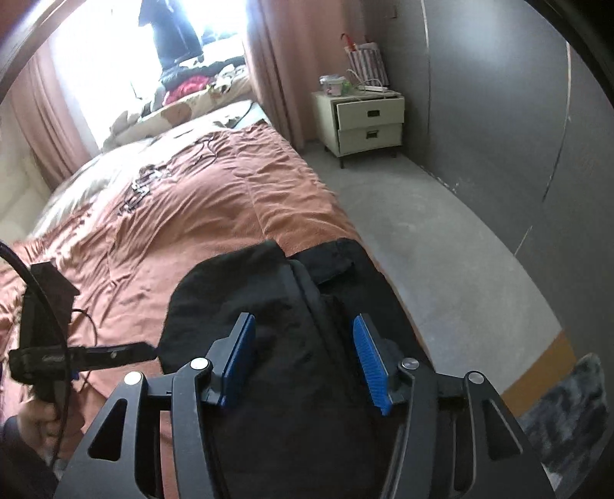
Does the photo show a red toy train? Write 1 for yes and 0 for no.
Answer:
0
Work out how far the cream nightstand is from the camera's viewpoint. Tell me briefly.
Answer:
Approximately 1165 millimeters.
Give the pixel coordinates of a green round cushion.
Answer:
I don't see the green round cushion anywhere in the frame.
